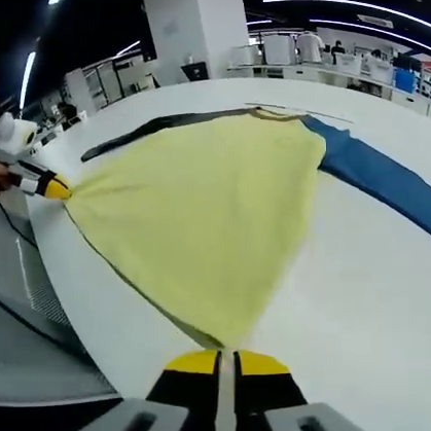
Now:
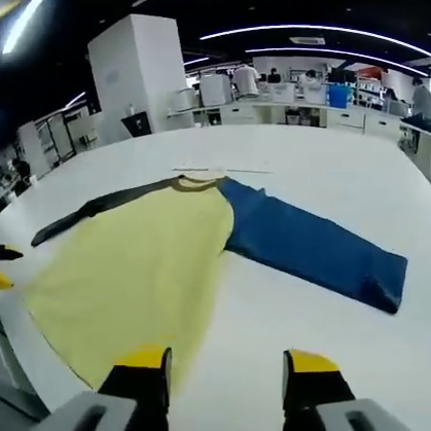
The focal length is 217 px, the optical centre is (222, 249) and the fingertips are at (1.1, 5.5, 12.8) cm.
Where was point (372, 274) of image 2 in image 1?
out of view
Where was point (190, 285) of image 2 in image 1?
[281, 199]
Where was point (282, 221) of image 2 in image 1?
[370, 160]
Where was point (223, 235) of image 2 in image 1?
[315, 157]
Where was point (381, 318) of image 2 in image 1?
out of view
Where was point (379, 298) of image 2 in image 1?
out of view
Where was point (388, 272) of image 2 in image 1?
out of view
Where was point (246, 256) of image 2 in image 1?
[340, 178]
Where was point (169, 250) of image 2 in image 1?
[253, 165]
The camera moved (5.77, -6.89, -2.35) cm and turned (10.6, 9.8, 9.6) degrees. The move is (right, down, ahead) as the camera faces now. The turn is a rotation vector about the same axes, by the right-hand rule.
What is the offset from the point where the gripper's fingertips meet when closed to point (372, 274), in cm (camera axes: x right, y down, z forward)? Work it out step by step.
In image 1: out of view, so can't triangulate
Depth by eye ~ 21.6 cm
Right of the camera ~ 18.0 cm
Down from the camera ~ 3.1 cm
Offset = (right, down, depth) - fingertips = (18.0, 3.1, 21.6) - (1.1, 5.5, 12.8) = (16.9, -2.4, 8.8) cm
Between the fingers? no
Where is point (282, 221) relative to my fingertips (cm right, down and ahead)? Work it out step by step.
In image 1: (370, 160)
Lens distortion: too large to triangulate
Depth by eye ~ 32.1 cm
Right of the camera ~ 9.1 cm
Down from the camera ~ -4.2 cm
Offset = (right, down, depth) - fingertips = (9.1, -4.2, 32.1) - (1.1, 5.5, 12.8) = (8.0, -9.7, 19.3) cm
Between the fingers? no
